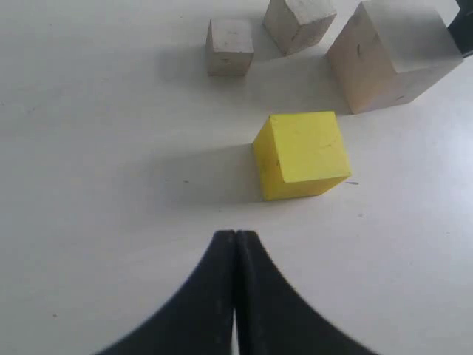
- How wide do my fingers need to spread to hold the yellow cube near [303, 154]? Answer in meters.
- I'd put it at 0.082 m.
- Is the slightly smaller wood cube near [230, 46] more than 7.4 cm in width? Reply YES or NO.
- NO.
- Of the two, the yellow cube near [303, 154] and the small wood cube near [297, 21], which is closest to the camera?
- Looks like the yellow cube.
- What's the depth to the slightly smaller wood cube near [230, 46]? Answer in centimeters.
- 34.5 cm.
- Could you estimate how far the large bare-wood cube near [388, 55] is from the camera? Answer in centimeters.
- It's roughly 32.4 cm from the lens.
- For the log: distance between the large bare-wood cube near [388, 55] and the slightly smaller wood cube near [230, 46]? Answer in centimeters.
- Approximately 14.2 cm.
